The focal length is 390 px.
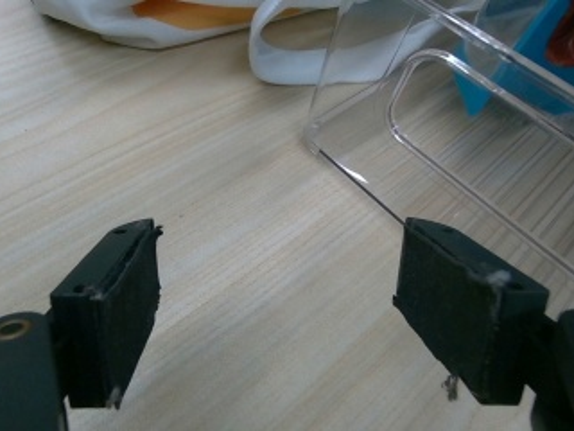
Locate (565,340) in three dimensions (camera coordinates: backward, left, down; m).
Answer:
(-0.064, -0.043, 0.019)

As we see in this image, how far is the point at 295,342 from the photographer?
13.2 centimetres

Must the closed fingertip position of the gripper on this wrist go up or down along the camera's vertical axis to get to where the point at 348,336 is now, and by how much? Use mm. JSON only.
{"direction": "down", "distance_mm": 34}

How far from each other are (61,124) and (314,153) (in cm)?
11.3

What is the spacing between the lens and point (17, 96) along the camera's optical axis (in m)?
0.17

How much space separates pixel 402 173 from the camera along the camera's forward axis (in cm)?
18.2

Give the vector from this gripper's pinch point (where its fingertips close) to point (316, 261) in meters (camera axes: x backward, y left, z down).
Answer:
(-0.036, -0.012, 0.010)

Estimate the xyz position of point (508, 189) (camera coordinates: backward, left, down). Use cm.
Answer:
(-18.9, -10.1, -1.2)

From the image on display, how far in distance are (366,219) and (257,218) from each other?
4.6cm

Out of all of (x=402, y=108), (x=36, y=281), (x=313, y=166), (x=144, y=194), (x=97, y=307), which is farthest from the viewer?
(x=402, y=108)

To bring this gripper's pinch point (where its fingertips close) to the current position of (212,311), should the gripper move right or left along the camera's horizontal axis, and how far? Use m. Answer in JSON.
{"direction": "left", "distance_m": 0.024}

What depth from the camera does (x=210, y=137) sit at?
0.570 feet

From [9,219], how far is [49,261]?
24 mm

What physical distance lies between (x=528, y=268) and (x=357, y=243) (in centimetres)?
7.1

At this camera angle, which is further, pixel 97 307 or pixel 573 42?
pixel 573 42

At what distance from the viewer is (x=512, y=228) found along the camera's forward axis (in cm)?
17.6

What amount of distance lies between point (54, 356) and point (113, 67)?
169 mm

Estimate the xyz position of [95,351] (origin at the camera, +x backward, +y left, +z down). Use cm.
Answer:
(-6.4, 3.3, 2.3)

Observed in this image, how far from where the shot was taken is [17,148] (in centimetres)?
15.1

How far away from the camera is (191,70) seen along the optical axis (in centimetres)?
19.5

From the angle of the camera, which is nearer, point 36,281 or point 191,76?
point 36,281

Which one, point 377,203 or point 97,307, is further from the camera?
point 377,203

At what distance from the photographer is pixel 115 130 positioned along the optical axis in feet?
0.54

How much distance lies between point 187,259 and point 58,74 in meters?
0.12

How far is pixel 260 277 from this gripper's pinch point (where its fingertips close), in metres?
0.03

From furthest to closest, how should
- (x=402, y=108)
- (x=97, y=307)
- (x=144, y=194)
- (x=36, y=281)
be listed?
(x=402, y=108) → (x=144, y=194) → (x=36, y=281) → (x=97, y=307)

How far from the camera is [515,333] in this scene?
0.07 m
